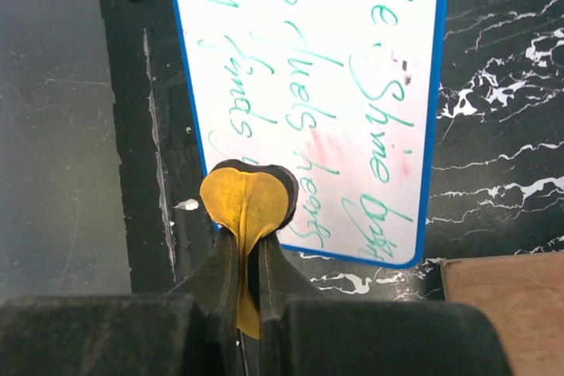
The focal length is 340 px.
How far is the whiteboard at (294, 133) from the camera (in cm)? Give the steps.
Actual size ≈ 19.1 cm
Endpoints: (197, 133), (434, 133)
Size in the image = 434 - 197 = 237 px
Depth = focal length × actual size / size in the image = 340 × 19.1 / 237 = 27.4 cm
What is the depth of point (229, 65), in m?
0.270
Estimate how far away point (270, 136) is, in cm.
28.8
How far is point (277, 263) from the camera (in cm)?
10.1
